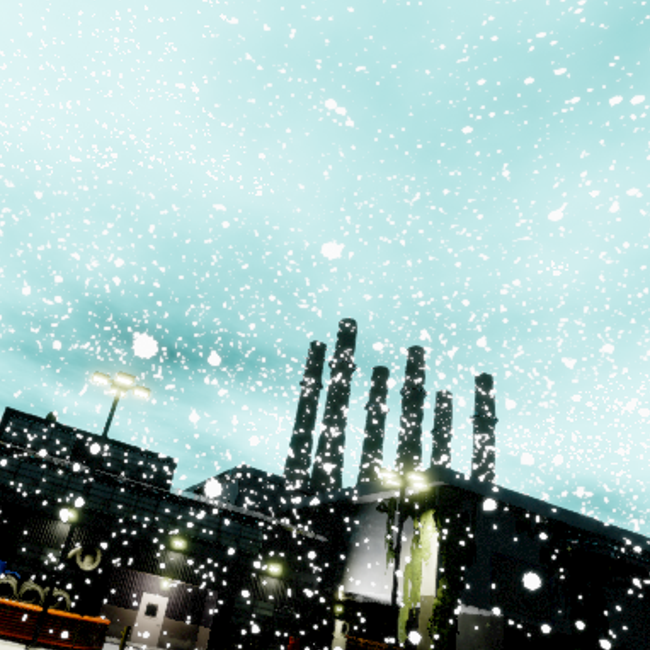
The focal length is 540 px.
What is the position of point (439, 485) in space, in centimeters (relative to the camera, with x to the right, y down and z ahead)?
(530, 790, 2747)

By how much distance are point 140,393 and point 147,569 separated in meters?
11.8

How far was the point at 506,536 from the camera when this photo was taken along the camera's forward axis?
28.9 metres

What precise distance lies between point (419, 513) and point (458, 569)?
3.03 metres

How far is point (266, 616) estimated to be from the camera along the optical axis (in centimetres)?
3017

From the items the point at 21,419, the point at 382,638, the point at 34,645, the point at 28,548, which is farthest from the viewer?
the point at 382,638

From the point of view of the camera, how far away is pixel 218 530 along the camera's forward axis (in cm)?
3064

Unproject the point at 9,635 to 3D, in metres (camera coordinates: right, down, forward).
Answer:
(-10.87, 10.71, 16.99)

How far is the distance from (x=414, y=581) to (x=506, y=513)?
612 cm

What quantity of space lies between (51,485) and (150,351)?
2847 centimetres

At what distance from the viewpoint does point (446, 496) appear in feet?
89.6

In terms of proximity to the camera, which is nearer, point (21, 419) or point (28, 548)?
point (28, 548)

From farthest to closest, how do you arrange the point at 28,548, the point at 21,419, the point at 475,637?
the point at 21,419
the point at 475,637
the point at 28,548

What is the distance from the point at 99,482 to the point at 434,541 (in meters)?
17.6

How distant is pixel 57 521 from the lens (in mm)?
26418

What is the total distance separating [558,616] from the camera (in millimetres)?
28546

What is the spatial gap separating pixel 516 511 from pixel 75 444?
24.8 metres

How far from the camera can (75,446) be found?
3091cm

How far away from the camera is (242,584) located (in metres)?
30.0

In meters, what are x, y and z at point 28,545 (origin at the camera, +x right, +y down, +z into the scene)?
(-15.20, 11.29, 25.48)

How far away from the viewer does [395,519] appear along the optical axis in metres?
30.2

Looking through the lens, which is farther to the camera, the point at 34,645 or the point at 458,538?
the point at 458,538

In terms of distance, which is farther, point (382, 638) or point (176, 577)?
point (382, 638)
